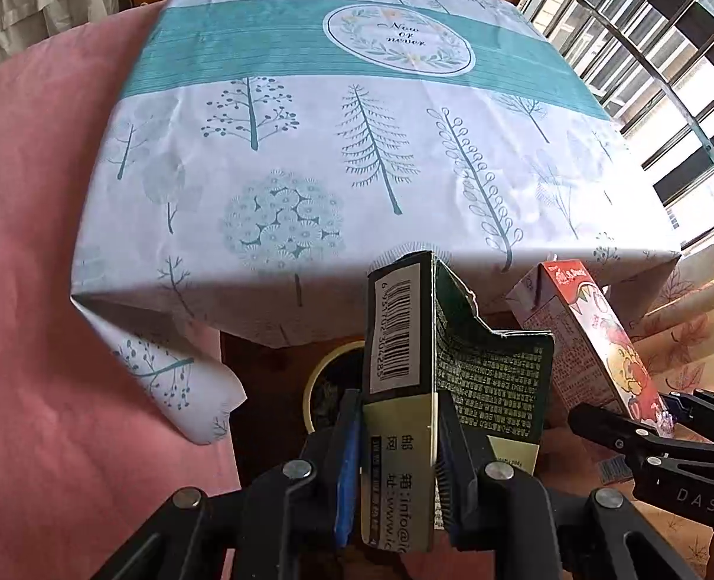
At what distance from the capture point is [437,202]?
0.275m

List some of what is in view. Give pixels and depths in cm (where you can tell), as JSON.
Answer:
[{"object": "torn dark green carton", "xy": [452, 359], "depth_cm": 13.2}, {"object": "round pale-rimmed bin", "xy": [328, 383]}, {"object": "pink bedspread", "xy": [9, 264]}, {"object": "table", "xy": [333, 146], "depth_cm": 27.9}, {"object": "strawberry duck drink carton", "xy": [587, 336], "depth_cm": 16.1}]

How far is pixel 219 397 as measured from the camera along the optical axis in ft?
1.130

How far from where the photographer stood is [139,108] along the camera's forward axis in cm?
26.6

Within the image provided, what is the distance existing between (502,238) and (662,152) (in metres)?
0.729

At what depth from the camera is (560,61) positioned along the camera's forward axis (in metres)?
0.473

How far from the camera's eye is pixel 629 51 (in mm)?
574

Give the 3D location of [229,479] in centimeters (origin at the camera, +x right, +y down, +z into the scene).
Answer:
(-15.9, 22.4, 37.6)

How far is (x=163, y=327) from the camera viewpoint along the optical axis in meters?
0.310

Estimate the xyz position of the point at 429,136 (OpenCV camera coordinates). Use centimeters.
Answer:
(6.3, -14.0, 30.5)

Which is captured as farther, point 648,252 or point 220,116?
point 648,252

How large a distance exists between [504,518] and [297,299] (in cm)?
21.7

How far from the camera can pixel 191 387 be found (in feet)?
1.005

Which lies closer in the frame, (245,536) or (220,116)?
(245,536)

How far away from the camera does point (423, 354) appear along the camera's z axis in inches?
3.96

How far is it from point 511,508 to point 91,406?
1.283 feet

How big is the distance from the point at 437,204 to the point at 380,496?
0.229 m

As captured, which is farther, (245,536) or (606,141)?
(606,141)
